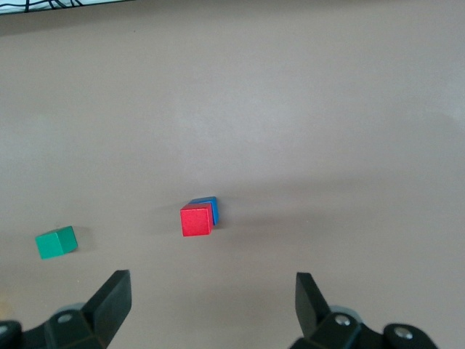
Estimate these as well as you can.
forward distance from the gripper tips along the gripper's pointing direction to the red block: 32.1 centimeters.
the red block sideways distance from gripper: Left: 5.2 centimeters.
